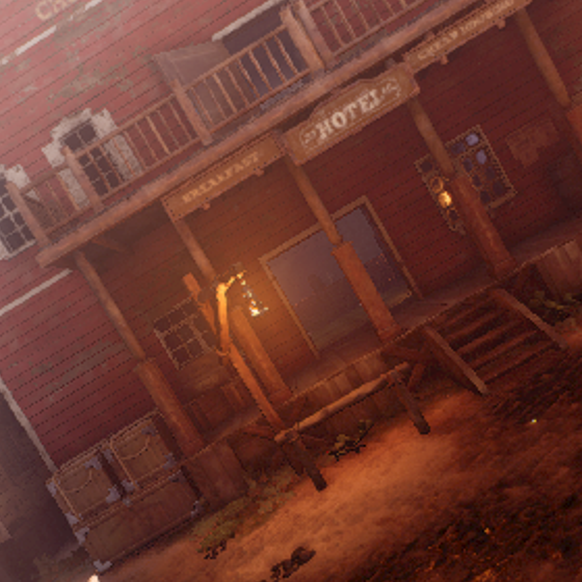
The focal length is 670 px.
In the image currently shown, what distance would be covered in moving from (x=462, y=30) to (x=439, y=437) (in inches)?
232

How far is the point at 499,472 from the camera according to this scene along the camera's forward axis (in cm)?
614

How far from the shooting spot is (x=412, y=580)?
16.5 ft

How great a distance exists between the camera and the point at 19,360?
13.1 m

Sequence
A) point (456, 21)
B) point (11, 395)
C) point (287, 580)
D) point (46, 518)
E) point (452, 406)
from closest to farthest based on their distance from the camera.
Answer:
1. point (287, 580)
2. point (452, 406)
3. point (456, 21)
4. point (11, 395)
5. point (46, 518)

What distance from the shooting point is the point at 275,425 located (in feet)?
31.4

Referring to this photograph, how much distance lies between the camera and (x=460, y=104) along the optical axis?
13407mm

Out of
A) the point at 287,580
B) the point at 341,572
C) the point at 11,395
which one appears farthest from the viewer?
the point at 11,395

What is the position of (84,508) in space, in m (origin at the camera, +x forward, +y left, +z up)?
(10.51, 3.44, -3.64)

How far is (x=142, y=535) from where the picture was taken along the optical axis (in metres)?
10.4

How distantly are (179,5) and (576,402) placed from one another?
413 inches

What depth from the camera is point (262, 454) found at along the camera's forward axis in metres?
10.5

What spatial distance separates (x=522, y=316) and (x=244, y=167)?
451 centimetres

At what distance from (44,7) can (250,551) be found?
36.1 feet

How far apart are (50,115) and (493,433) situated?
409 inches

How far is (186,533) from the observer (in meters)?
10.0

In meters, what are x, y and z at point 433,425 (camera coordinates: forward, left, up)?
(8.61, -1.85, -1.79)

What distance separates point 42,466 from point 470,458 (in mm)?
12563

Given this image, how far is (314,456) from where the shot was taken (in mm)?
10023

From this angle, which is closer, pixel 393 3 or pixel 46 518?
pixel 393 3

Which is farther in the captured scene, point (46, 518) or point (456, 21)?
point (46, 518)

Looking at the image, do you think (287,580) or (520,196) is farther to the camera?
(520,196)

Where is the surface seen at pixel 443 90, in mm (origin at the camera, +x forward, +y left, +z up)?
(13413, -2872, 3690)
